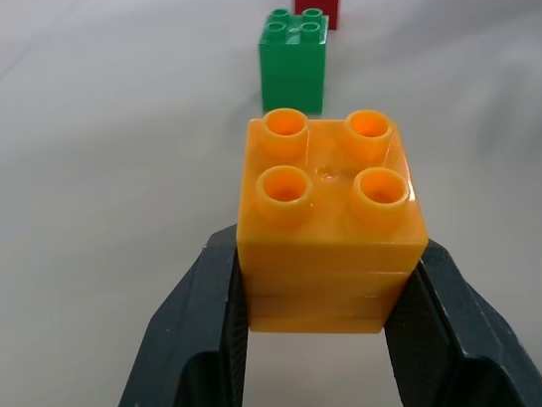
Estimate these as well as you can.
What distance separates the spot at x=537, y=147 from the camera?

approximately 17.8 centimetres

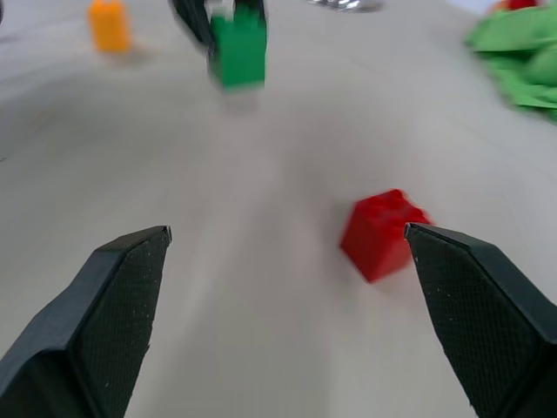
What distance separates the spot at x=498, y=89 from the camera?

approximately 40.7 centimetres

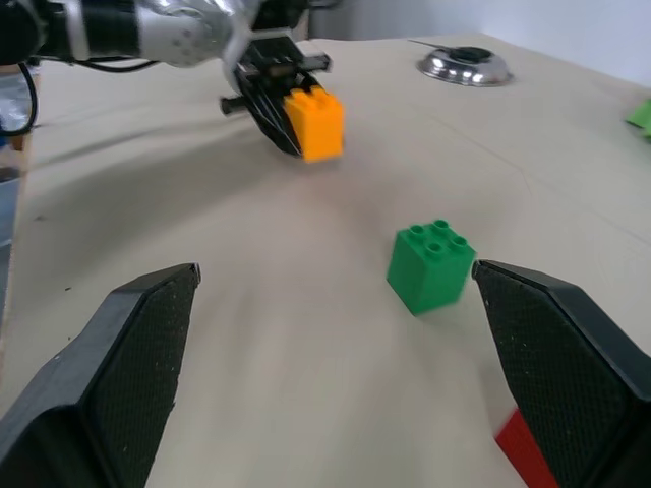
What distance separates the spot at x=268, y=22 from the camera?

approximately 32.7 centimetres

